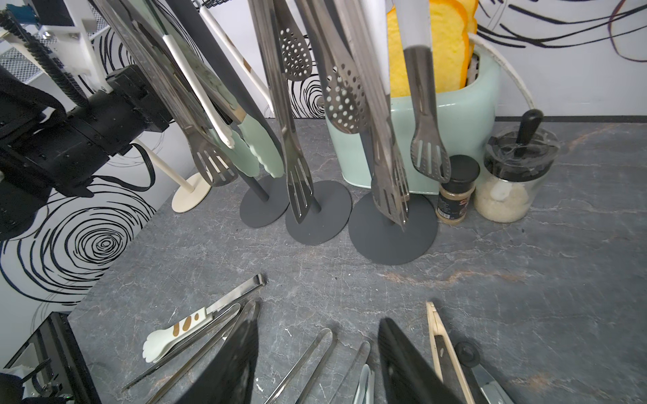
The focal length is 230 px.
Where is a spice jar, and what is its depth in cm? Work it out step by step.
Position in the image: (457, 191)
Opposite edges: (440, 184), (471, 194)
Size in the image = √((471 − 440)² + (194 − 184)²) = 33 px
Physical size ≈ 3.9 cm
Depth = focal length × physical size ÷ size in the image = 230 × 3.9 ÷ 33 = 27.2 cm
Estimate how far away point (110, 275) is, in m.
0.59
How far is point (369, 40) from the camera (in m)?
0.12
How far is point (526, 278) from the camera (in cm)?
27.4
